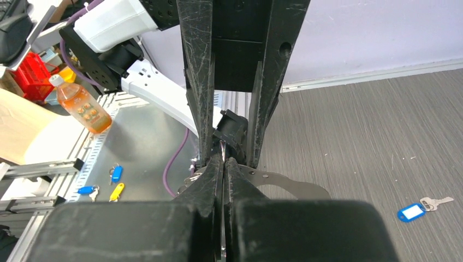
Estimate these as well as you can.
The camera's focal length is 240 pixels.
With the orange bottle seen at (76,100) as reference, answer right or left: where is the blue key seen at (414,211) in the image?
right
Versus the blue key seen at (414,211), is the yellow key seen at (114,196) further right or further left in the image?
left
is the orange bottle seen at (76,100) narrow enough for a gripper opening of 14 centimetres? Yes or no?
yes
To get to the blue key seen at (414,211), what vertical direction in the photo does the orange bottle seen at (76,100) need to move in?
down
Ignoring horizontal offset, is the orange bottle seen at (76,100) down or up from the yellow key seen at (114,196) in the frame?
up
